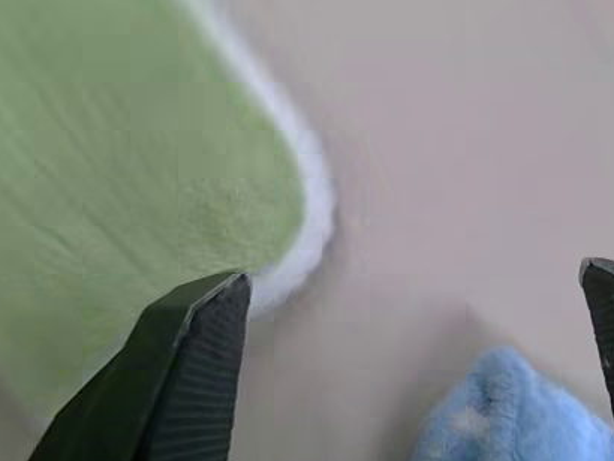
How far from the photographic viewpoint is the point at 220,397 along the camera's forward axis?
85mm

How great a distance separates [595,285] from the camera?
0.313 ft

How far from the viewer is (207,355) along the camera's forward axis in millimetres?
79

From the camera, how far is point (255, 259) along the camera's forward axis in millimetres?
178

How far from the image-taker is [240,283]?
0.10m

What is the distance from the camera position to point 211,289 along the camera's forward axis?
0.09m

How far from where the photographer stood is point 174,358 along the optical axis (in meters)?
0.07

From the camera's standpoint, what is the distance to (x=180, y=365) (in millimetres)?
70

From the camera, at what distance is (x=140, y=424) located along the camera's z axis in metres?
0.06

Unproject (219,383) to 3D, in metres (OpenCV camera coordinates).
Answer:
(-0.012, 0.022, 0.084)
